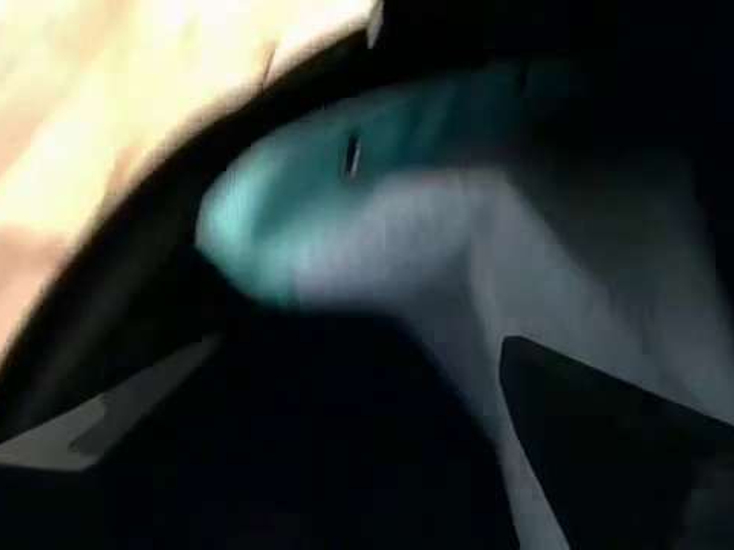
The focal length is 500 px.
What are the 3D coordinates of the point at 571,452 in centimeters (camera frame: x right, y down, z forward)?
(3.4, 3.0, 8.6)

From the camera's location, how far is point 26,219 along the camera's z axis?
19.4 centimetres

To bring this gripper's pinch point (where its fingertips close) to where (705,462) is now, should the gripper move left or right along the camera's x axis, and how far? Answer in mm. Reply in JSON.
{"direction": "right", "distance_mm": 40}

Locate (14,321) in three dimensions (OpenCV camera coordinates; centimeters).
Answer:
(-13.0, 1.7, 17.2)

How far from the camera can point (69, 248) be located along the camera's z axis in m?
0.195

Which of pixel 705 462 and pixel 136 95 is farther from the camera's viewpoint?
pixel 136 95

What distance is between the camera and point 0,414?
15.1cm

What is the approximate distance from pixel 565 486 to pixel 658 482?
0.022 metres

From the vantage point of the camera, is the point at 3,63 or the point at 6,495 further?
the point at 3,63

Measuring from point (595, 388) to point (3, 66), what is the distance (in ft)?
0.944

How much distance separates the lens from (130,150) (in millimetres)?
231

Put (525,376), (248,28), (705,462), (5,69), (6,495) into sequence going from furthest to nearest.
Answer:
(248,28) → (5,69) → (525,376) → (705,462) → (6,495)

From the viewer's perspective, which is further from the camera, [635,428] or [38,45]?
[38,45]

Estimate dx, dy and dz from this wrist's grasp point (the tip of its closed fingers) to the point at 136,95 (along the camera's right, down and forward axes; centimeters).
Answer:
(-12.1, -11.3, 14.1)

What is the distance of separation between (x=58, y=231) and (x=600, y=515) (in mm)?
209

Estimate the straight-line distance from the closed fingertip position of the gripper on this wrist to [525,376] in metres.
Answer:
0.032

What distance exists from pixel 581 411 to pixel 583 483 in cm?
1.2

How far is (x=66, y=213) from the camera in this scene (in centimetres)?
20.2

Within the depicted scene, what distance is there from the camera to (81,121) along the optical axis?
9.04 inches

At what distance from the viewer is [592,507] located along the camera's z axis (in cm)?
8.1

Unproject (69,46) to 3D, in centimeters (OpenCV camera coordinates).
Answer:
(-16.0, -12.3, 25.2)

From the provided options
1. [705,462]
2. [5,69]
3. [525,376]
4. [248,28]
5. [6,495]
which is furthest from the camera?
[248,28]

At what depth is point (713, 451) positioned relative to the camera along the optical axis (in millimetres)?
65

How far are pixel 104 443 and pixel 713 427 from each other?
80 millimetres

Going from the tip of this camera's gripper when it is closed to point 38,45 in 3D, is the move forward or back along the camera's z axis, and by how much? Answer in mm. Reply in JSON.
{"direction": "forward", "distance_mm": 135}

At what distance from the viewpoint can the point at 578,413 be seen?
0.084m

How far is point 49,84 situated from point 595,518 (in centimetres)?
28.1
